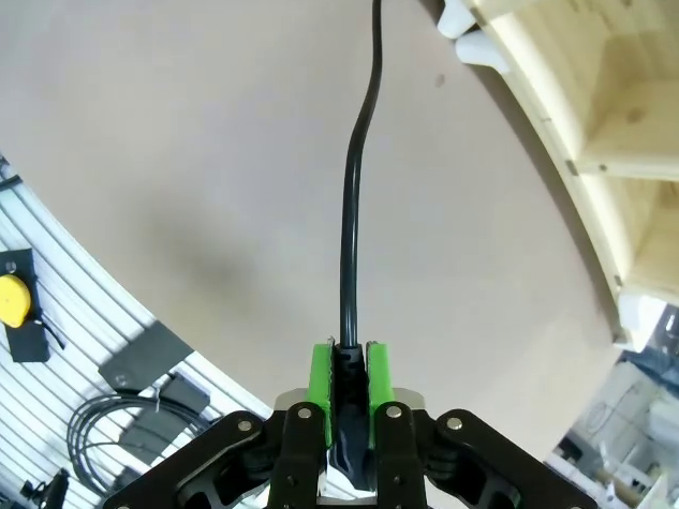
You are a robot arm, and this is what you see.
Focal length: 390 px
**Question:** Could you tell me how far apart pixel column 659, row 420 and pixel column 250, row 44 really are? Measure in mm. Reply in plain English.
**Answer:** Measured in 3D, the distance from pixel column 659, row 420 to pixel column 250, row 44 is 3681mm.

**Question:** How far is the wooden shelf at pixel column 599, row 117 from where the picture was taken? Measure in mm. Reply in plain English.
**Answer:** The z-distance from the camera to the wooden shelf at pixel column 599, row 117 is 362mm.

**Question:** Pixel column 659, row 420 and pixel column 133, row 143: which of them is farther from the lens? Reply in plain English.
**Answer:** Of pixel column 659, row 420 and pixel column 133, row 143, the camera is farther from pixel column 659, row 420.

**Question:** For the log: distance between pixel column 133, row 143 and the wooden shelf at pixel column 599, row 117? Measure in mm. Reply in plain English.
**Answer:** The real-world distance between pixel column 133, row 143 and the wooden shelf at pixel column 599, row 117 is approximately 483mm.

**Question:** I need to know which of pixel column 250, row 44 and pixel column 572, row 330 is farther from the camera. Reply in plain English.
**Answer:** Of the two, pixel column 250, row 44 and pixel column 572, row 330, the farther is pixel column 572, row 330.

**Question:** Taking depth into account, what's the distance between pixel column 28, row 414 and pixel column 572, row 330? Measure in mm. Reply in plain English.
**Answer:** The estimated distance from pixel column 572, row 330 to pixel column 28, row 414 is 803mm.

**Question:** distance from camera to pixel column 285, row 275? Measure in mm. Reply in plain English.
**Answer:** From the viewpoint of this photo, pixel column 285, row 275 is 347mm away.

**Question:** What's the distance to pixel column 28, row 414 from the camera position? Measure in mm. Reply in plain English.
**Answer:** The depth at pixel column 28, row 414 is 392mm.

